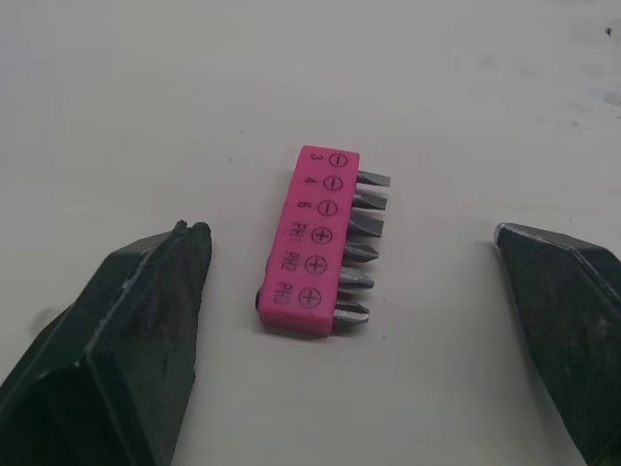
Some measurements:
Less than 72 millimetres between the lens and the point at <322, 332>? No
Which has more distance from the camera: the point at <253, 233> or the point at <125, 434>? The point at <253, 233>
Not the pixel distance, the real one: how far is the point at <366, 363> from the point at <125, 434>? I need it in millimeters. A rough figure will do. Roughly 51 millimetres
